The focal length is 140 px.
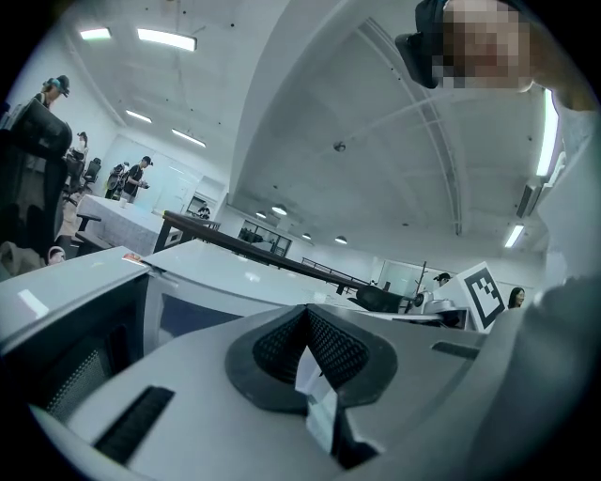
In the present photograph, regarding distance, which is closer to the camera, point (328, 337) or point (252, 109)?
point (328, 337)

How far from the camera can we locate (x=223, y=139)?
11.143 feet

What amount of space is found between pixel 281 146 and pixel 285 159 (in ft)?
1.33

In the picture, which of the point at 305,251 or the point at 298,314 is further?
the point at 305,251

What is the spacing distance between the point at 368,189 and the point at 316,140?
1.70 m

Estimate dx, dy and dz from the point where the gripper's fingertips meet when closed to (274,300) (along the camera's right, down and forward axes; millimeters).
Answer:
(-44, 35, 78)

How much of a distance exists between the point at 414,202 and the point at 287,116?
341.8cm

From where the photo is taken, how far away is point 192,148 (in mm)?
3440

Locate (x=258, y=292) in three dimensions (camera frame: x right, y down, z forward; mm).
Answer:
(-60, 80, 193)

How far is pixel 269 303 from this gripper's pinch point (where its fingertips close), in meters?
0.09

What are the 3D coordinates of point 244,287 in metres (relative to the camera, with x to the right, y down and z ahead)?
(-0.079, 0.072, 0.188)

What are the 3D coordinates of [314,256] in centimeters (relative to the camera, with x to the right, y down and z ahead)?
(72.0, 99.7, 719.0)

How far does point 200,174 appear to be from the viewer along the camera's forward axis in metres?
3.77

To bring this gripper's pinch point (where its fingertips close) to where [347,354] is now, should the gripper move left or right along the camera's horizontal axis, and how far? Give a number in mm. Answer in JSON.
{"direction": "right", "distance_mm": 19}

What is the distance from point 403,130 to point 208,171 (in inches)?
203.91

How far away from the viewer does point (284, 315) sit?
90 millimetres

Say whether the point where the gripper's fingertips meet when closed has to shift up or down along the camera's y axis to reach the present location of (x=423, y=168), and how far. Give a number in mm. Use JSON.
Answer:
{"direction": "up", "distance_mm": 1364}

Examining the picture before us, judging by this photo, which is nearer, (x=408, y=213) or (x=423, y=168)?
(x=423, y=168)

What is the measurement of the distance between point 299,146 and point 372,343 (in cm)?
346.9

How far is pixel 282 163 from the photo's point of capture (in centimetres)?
353.6

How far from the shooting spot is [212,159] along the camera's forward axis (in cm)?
406.9

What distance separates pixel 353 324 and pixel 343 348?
0.050ft

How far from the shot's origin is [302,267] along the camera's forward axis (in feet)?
3.71

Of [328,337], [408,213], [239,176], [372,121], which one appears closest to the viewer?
[328,337]

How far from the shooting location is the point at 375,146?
215.0 centimetres

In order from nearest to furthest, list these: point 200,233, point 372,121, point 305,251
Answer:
point 200,233
point 372,121
point 305,251

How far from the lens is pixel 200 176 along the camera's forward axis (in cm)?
377.6
